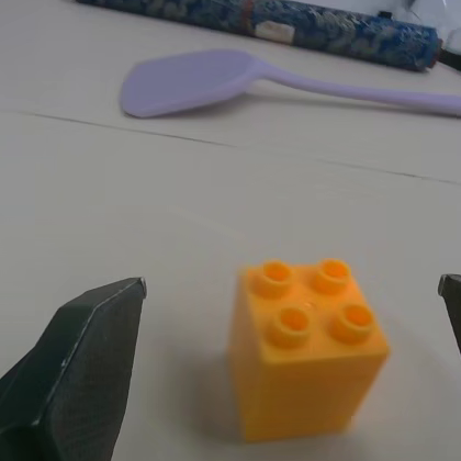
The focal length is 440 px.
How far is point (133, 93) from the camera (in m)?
0.276
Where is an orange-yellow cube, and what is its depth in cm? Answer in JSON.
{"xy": [307, 348], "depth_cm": 9.9}
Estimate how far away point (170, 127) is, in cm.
24.9
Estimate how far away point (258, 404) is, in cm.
10.3
